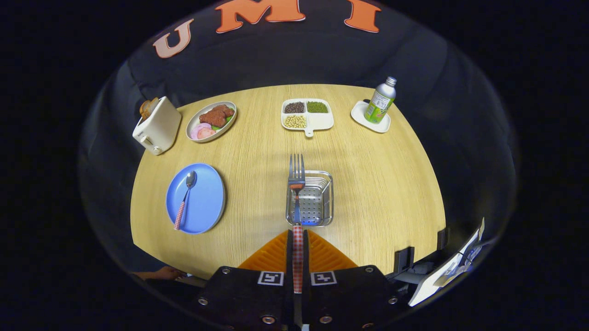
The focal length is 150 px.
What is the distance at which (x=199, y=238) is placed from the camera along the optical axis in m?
0.280

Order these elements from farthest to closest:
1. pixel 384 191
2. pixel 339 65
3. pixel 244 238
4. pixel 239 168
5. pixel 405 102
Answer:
pixel 405 102 > pixel 339 65 > pixel 239 168 > pixel 384 191 > pixel 244 238

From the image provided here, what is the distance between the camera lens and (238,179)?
1.135 feet

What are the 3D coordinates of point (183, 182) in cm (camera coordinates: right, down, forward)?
(-31.7, 3.5, 33.0)

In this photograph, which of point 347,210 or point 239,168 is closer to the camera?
point 347,210

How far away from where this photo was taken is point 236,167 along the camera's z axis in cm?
36.1

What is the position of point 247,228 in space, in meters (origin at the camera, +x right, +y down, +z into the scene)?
(-0.109, 0.141, 0.294)

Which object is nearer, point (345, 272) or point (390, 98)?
point (345, 272)

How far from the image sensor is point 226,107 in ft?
1.435

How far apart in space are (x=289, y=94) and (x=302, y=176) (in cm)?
43.3

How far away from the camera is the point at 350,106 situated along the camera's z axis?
44.3 cm

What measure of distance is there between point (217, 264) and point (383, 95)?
63.9cm

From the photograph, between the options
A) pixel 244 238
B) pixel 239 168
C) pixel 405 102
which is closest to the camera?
pixel 244 238

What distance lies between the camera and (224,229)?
292 mm

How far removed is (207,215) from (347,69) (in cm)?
78.5

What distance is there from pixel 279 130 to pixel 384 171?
30.6 centimetres

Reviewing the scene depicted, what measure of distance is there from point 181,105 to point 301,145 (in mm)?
847

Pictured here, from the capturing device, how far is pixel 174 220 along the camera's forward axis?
269 millimetres

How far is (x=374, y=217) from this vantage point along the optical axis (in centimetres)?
28.7

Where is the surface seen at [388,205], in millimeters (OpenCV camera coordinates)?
(208, 90, 295)

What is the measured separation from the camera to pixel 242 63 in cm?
44.5

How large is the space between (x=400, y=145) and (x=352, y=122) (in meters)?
0.167

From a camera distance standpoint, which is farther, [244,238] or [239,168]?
[239,168]
